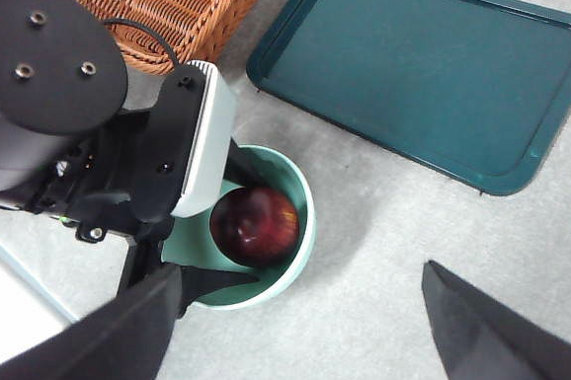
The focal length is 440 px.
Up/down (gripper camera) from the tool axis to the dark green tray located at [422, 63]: up
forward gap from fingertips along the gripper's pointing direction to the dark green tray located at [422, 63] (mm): 282
